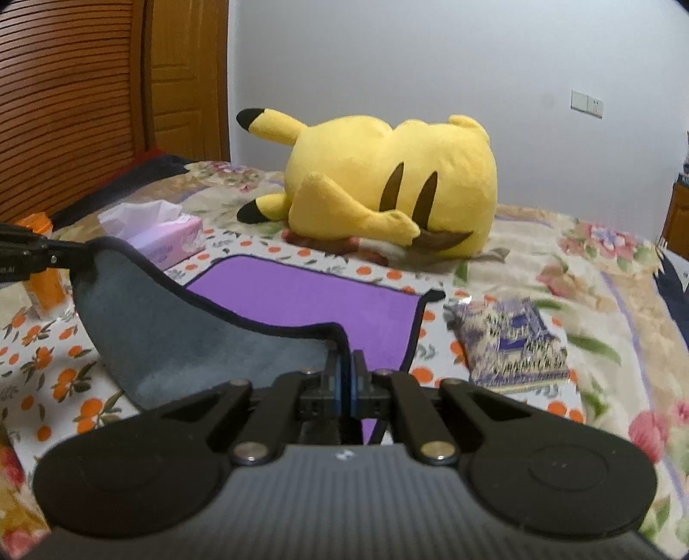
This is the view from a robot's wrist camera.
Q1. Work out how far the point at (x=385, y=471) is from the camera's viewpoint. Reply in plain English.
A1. I'd say 0.05 m.

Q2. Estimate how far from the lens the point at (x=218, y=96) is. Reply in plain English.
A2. That's 1.58 m.

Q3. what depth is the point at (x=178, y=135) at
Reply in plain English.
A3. Depth: 1.44 m.

